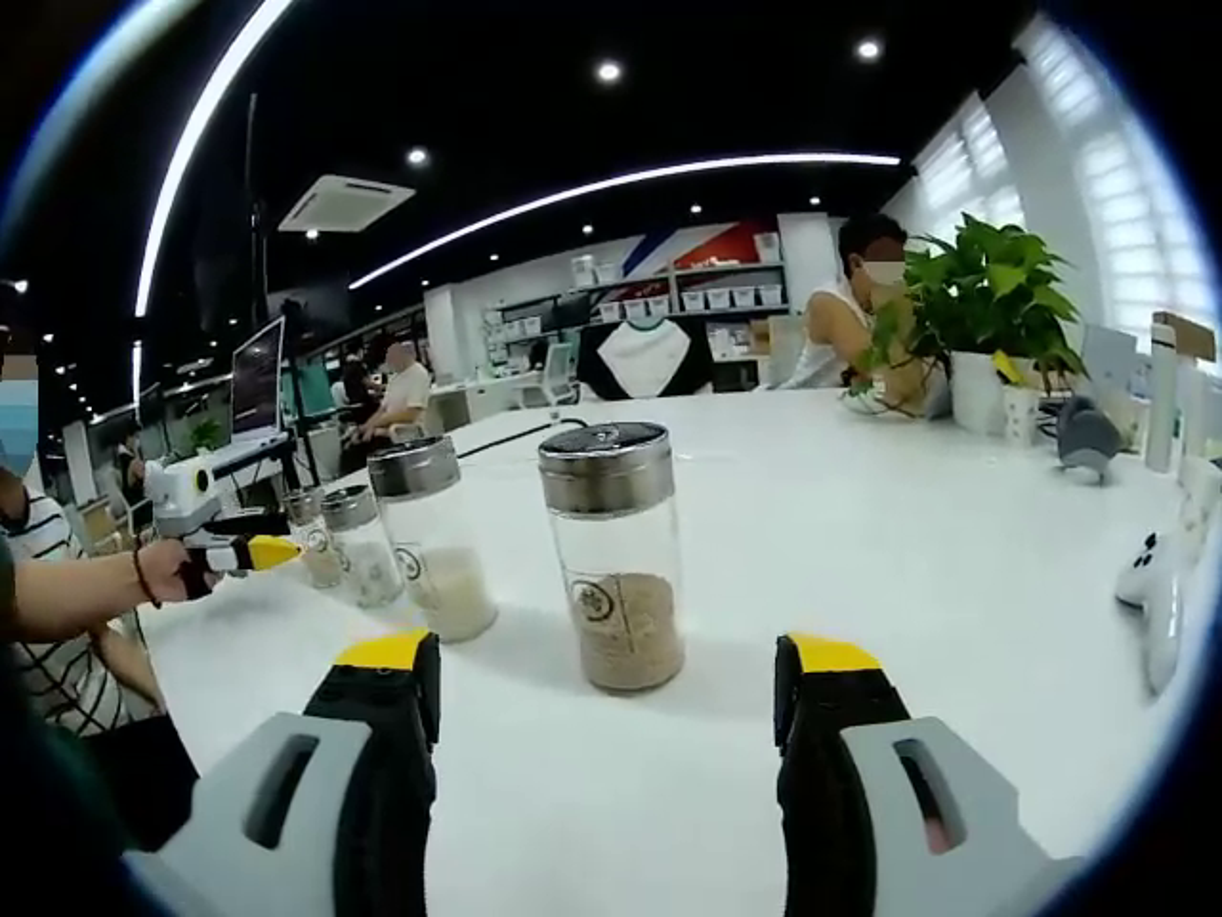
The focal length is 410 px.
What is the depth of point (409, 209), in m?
3.109
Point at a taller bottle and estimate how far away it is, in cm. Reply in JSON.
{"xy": [615, 554], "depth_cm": 15.2}
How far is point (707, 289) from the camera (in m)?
4.506
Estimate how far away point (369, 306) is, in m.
5.214
